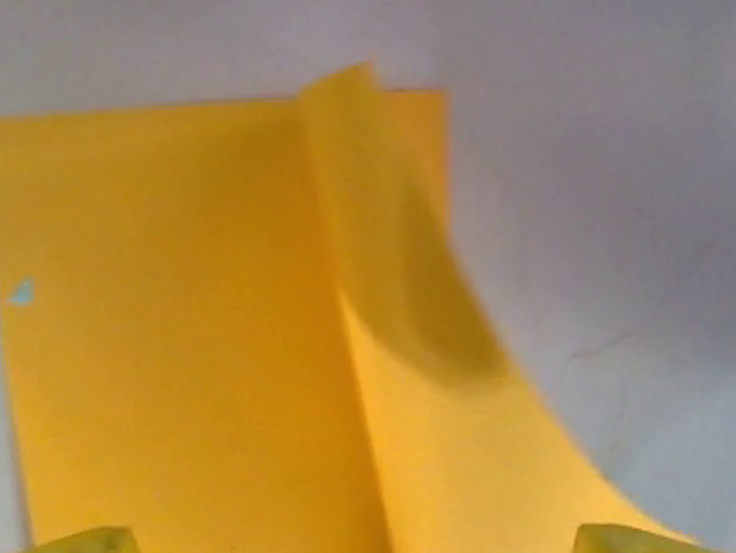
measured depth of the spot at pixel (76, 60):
11.4 centimetres.
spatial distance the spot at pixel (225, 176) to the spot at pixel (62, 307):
3.5 centimetres.
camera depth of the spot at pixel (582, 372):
23.1 centimetres.
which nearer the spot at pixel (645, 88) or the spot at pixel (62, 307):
The spot at pixel (62, 307).
